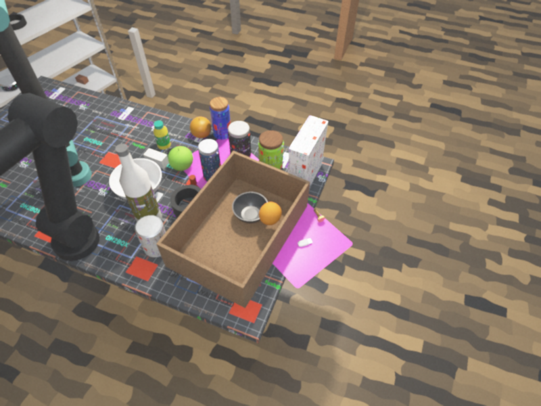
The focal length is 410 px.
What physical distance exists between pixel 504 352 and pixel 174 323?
1.409 metres

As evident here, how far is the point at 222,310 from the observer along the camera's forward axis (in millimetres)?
1086

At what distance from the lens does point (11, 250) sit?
6.666ft

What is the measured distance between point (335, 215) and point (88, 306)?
1257mm

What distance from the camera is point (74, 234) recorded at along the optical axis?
3.629 ft

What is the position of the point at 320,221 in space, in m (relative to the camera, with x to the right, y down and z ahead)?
(0.152, 0.056, 1.253)

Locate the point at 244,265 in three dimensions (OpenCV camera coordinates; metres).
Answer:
(-0.073, 0.176, 1.163)

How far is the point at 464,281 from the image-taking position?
6.364 ft

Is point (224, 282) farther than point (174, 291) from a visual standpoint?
No

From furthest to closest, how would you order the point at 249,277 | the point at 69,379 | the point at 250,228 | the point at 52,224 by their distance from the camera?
1. the point at 69,379
2. the point at 250,228
3. the point at 52,224
4. the point at 249,277

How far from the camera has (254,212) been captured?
1270mm

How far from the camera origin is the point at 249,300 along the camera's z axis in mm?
1093

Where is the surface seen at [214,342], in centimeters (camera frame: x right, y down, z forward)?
(-24.0, 59.4, 176.1)

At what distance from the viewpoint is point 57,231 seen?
3.553ft

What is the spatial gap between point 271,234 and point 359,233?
98.1 cm

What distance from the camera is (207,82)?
2835 mm

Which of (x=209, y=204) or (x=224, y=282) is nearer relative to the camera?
(x=224, y=282)

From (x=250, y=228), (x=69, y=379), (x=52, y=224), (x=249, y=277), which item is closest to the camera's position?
(x=249, y=277)

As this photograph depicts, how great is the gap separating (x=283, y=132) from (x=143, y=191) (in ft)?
5.036

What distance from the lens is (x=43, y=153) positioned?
0.959 metres

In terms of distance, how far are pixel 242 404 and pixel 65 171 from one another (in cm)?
112.2

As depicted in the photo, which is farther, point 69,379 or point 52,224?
point 69,379

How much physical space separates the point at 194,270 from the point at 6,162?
48.9 cm
